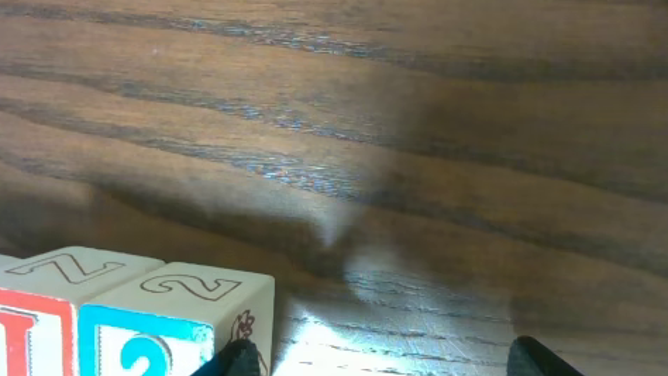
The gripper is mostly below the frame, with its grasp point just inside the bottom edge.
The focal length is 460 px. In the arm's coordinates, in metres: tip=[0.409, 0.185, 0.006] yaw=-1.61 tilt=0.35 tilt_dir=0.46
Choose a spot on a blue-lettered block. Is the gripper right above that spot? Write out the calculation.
Blue-lettered block: at (158, 323)
Spot straight below the gripper: (388, 343)
Offset right in the image ≈ -0.040 m
Offset up in the image ≈ 0.013 m
Image right, in the arm's axes = (cos(yaw), sin(yaw)) = (cos(-1.61), sin(-1.61)) = (-0.039, -0.999)
Image up, in the arm's axes = (-sin(yaw), cos(yaw)) = (0.999, -0.039)
Move = offset right × image right + offset up × image up = -0.040 × (-0.039, -0.999) + 0.013 × (0.999, -0.039) = (0.015, 0.039) m
New position = tip + move = (0.409, 0.185) + (0.015, 0.039) = (0.424, 0.224) m
Distance to move = √(0.015² + 0.039²) = 0.042 m
Lined up (within 0.02 m)? 0.042 ≥ 0.02, so no
